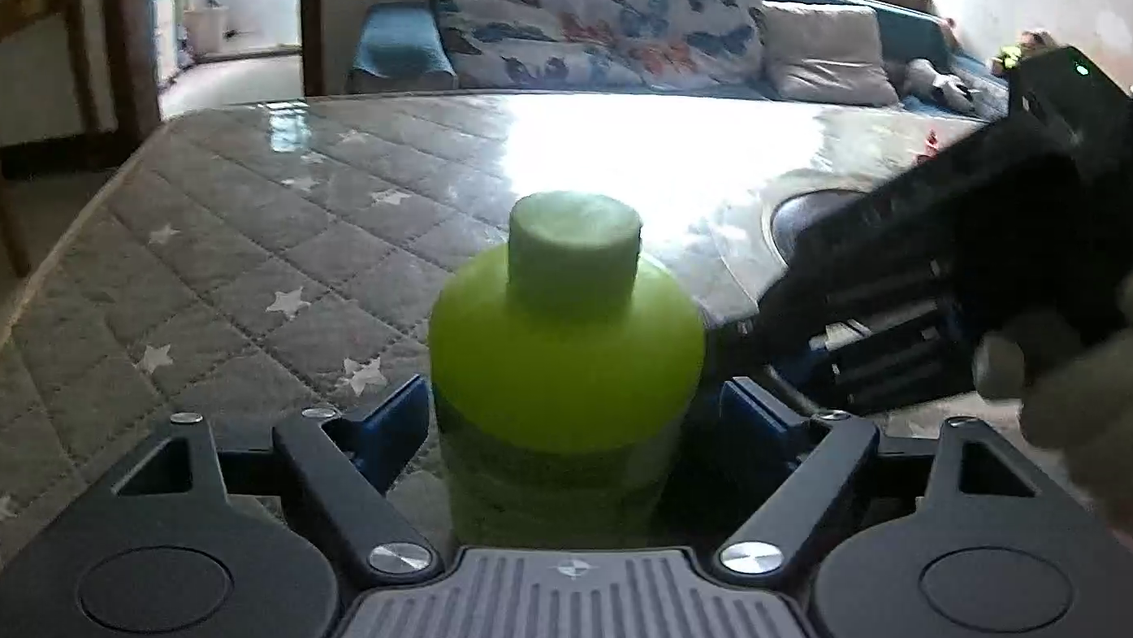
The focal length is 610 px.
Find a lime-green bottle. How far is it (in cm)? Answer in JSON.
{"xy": [566, 346], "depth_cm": 10.9}
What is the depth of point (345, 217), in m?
0.354
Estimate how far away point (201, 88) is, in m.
2.649
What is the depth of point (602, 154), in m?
0.476
